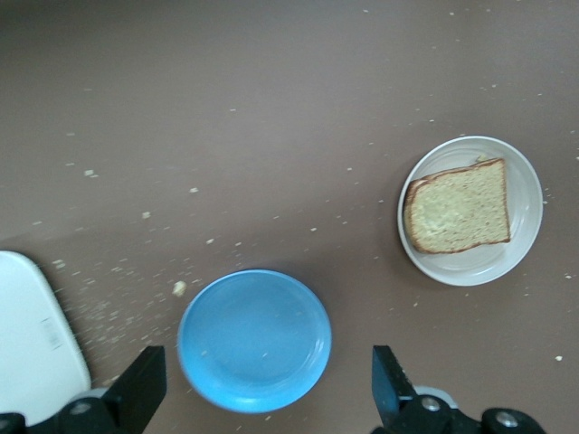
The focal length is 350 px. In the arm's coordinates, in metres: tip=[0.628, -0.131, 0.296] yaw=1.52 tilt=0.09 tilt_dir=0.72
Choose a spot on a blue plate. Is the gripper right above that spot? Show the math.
Blue plate: pixel (253, 340)
Spot straight below the gripper: (270, 233)
Error right in the image ≈ -0.028 m
Error up in the image ≈ -0.145 m
Image right, in the arm's axes = (cos(yaw), sin(yaw)) = (cos(1.52), sin(1.52)) = (0.051, 0.999)
Image up, in the arm's axes = (-sin(yaw), cos(yaw)) = (-0.999, 0.051)
Move = error right * image right + error up * image up = -0.028 * (0.051, 0.999) + (-0.145) * (-0.999, 0.051) = (0.143, -0.035) m
New position = tip + move = (0.628, -0.131) + (0.143, -0.035) = (0.771, -0.166) m
Length of the move = sqrt(0.143^2 + (-0.035)^2) = 0.147 m
Lined up (within 0.02 m)? 0.147 >= 0.02, so no
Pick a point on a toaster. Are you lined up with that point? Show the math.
Toaster: pixel (32, 344)
Spot straight below the gripper: (270, 233)
Error right in the image ≈ -0.266 m
Error up in the image ≈ -0.100 m
Image right, in the arm's axes = (cos(yaw), sin(yaw)) = (cos(1.52), sin(1.52)) = (0.051, 0.999)
Image up, in the arm's axes = (-sin(yaw), cos(yaw)) = (-0.999, 0.051)
Move = error right * image right + error up * image up = -0.266 * (0.051, 0.999) + (-0.100) * (-0.999, 0.051) = (0.086, -0.271) m
New position = tip + move = (0.628, -0.131) + (0.086, -0.271) = (0.714, -0.402) m
Length of the move = sqrt(0.086^2 + (-0.271)^2) = 0.284 m
Lined up (within 0.02 m)? 0.284 >= 0.02, so no
